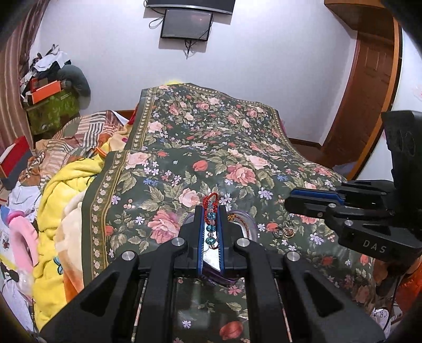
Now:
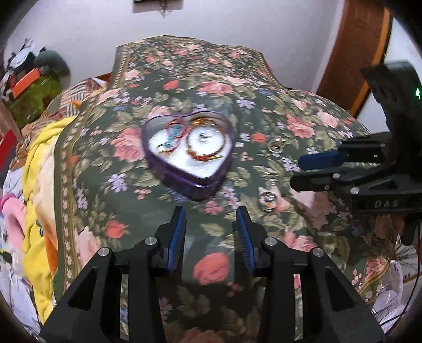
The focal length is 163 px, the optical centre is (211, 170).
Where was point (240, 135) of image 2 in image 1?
[258, 225]
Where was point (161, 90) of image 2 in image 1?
[191, 169]
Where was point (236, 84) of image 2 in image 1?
[258, 168]
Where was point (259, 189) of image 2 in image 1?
hidden
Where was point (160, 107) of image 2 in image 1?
[190, 190]
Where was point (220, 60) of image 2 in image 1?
[238, 120]
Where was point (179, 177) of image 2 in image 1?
[214, 274]
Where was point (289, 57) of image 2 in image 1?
[301, 109]
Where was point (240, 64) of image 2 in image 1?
[257, 123]
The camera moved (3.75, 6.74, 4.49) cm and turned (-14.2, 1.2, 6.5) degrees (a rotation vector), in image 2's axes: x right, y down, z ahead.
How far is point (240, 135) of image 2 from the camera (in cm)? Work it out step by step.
Match in image 1: (258, 225)
Lens distortion: too large to triangulate
Depth by eye ≈ 22.0 cm
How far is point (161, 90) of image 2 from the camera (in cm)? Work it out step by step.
Match in image 1: (191, 169)
Lens distortion: too large to triangulate
Depth by eye ≈ 24.4 cm
